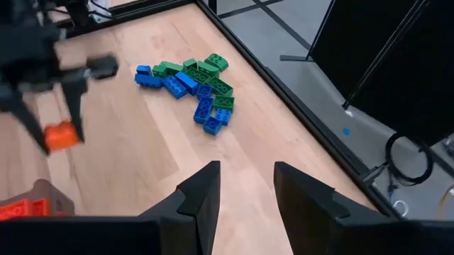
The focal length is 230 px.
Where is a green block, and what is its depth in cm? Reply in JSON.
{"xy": [215, 59], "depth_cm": 63.1}
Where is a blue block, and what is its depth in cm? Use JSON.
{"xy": [175, 88], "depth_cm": 57.0}
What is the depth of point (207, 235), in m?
0.07
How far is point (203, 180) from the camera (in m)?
0.08
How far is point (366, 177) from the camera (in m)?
0.46
